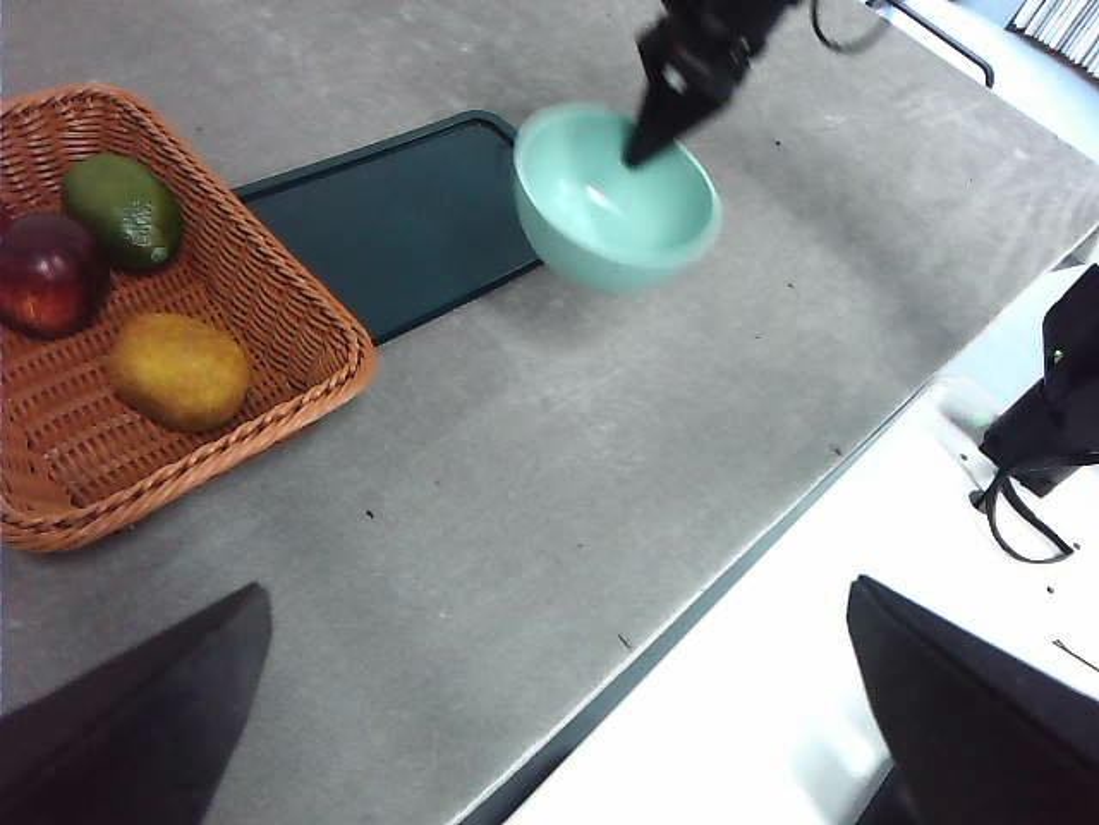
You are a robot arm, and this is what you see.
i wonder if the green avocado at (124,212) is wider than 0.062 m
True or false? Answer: false
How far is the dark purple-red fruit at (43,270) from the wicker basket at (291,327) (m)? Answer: 0.125 m
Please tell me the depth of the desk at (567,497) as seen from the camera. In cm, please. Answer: 47.4 cm
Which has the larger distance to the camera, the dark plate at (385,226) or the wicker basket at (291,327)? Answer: the dark plate
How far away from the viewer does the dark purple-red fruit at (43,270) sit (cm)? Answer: 41.0 cm
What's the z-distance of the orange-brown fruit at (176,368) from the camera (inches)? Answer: 15.8 in
